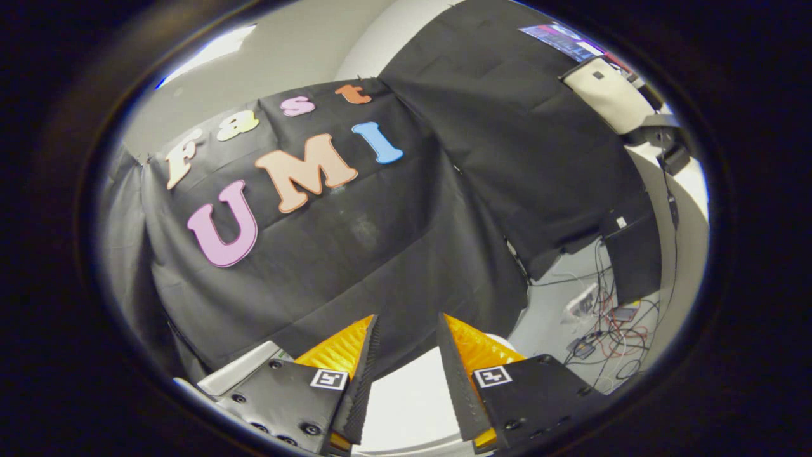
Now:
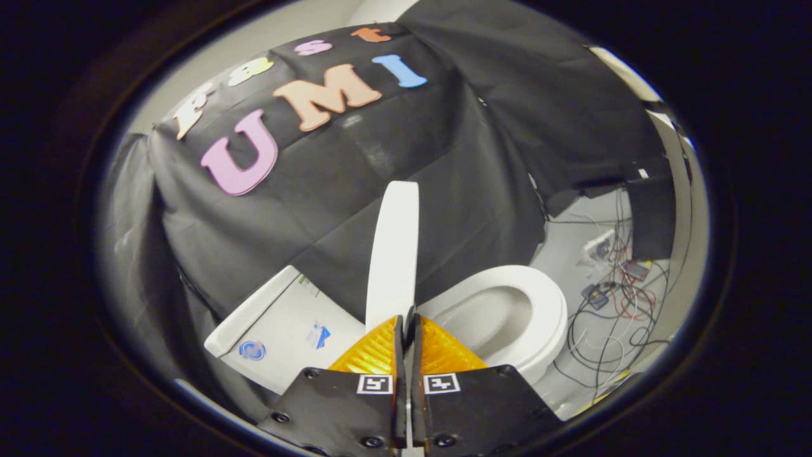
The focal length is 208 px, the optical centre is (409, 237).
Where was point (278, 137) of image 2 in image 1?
[259, 215]
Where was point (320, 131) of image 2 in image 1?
[298, 213]
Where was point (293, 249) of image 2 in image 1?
[274, 325]
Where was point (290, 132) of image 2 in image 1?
[270, 212]
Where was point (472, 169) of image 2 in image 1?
[449, 247]
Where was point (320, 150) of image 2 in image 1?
[299, 232]
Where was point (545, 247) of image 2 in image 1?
[528, 313]
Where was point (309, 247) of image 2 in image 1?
[289, 325]
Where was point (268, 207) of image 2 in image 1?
[250, 283]
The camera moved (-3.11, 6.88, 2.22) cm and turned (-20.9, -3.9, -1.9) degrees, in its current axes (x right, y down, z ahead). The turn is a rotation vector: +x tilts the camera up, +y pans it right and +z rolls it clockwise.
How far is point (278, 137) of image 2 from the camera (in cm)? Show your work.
Match in image 1: (259, 215)
Lens distortion: too large to triangulate
Depth ≈ 52.5 cm
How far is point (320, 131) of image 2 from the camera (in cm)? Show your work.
Match in image 1: (298, 213)
Lens distortion: too large to triangulate
Depth ≈ 57.5 cm
